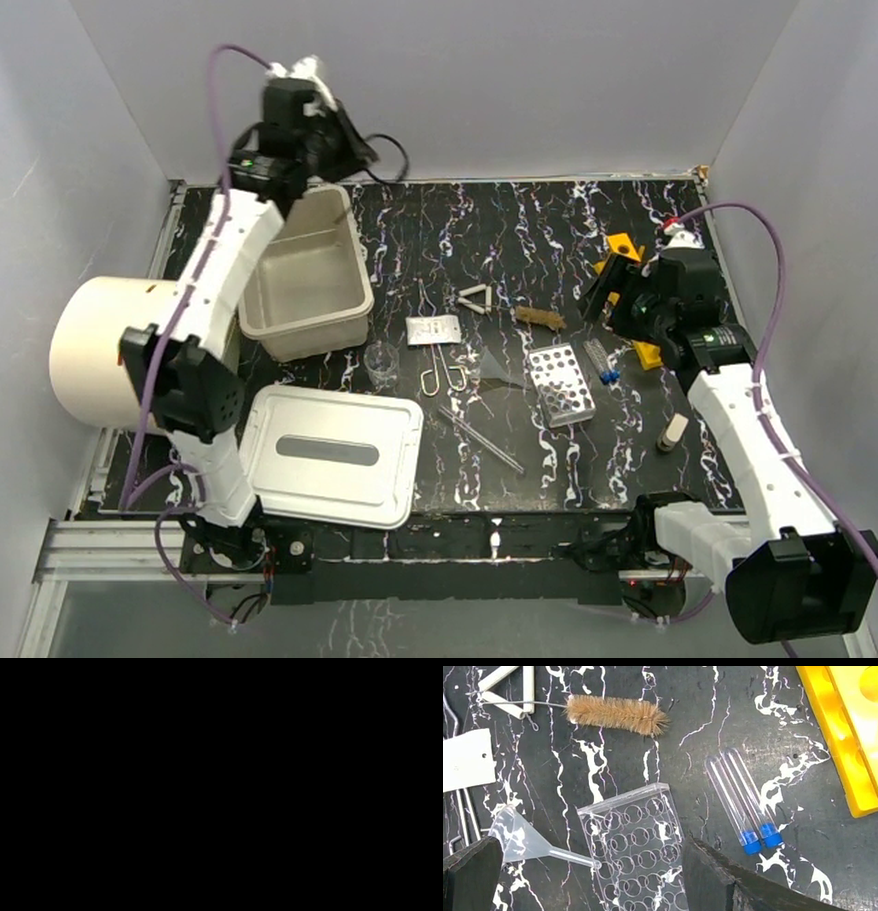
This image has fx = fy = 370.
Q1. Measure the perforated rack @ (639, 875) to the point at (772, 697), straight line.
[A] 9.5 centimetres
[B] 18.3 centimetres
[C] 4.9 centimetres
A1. B

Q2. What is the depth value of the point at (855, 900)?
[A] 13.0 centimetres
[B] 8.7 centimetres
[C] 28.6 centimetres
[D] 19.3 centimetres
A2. C

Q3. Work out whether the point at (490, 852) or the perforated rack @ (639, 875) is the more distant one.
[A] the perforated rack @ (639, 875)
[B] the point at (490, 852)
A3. A

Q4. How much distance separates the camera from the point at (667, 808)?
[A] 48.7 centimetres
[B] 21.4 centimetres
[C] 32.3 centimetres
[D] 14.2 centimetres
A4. C

